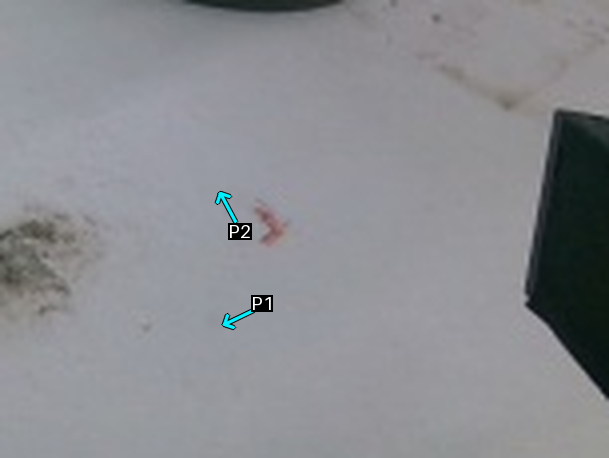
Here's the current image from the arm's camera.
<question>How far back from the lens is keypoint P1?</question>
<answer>~16 cm</answer>
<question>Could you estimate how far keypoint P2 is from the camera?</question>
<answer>~19 cm</answer>
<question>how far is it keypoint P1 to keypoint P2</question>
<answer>~4 cm</answer>
